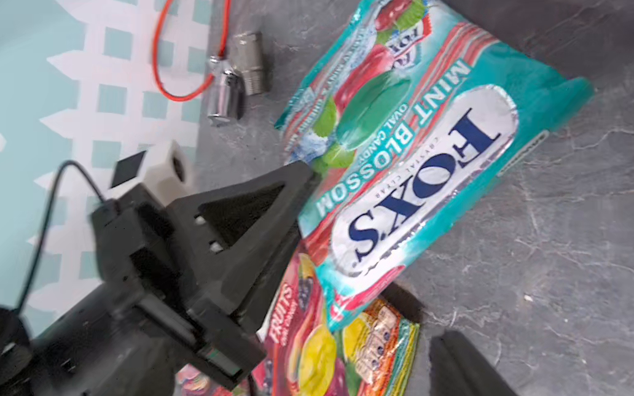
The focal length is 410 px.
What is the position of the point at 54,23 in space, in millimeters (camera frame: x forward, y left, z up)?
(405, 278, 172)

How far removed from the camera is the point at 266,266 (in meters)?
0.220

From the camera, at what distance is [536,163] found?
201 millimetres

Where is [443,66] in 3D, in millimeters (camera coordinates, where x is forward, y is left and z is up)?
(191, -60, 58)

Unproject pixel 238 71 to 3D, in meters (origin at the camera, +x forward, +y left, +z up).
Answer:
(0.363, 0.072, 0.109)

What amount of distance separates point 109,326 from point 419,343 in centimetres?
16.7

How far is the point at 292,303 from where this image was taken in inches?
12.37

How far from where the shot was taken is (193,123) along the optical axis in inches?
20.71

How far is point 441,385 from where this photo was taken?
9.9 centimetres

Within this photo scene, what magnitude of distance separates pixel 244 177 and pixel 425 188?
0.791 feet

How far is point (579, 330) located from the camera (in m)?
0.192

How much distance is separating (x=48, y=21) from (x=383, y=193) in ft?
1.346

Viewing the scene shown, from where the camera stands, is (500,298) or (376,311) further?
(376,311)

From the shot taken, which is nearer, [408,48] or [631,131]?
[631,131]

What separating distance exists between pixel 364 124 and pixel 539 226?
9.4cm

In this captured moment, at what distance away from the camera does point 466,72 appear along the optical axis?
0.181 m

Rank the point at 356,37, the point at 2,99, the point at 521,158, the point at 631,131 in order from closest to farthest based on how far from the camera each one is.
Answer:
the point at 631,131 < the point at 521,158 < the point at 356,37 < the point at 2,99

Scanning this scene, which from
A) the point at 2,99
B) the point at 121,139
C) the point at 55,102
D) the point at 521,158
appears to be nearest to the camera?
the point at 521,158

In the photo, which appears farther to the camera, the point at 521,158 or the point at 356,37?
the point at 356,37

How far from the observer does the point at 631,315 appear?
178mm

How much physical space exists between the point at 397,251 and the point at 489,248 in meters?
0.062

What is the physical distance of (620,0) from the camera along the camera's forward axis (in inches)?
6.75

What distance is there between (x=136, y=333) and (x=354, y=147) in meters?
0.132
